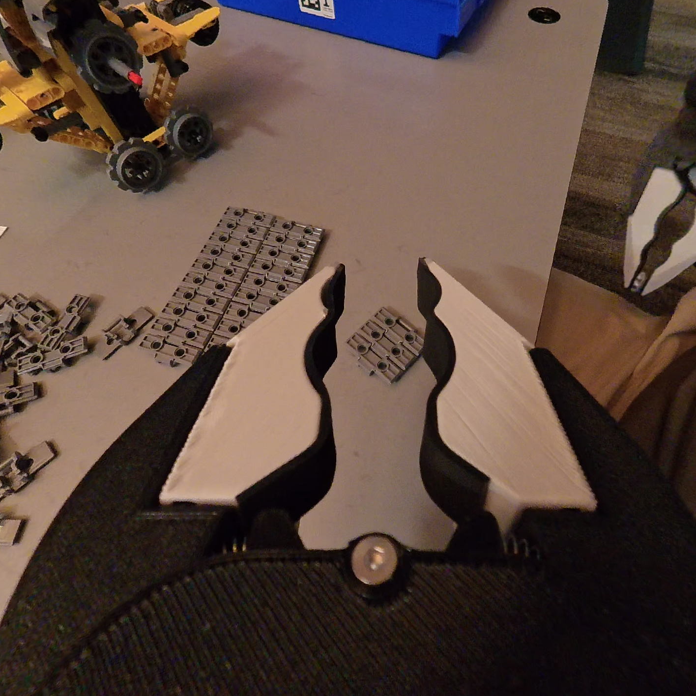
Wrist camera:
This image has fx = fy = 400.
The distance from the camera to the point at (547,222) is eleven inches.
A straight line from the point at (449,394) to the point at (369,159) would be eleven inches long.
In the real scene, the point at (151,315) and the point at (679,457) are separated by thirteen inches, point to point.
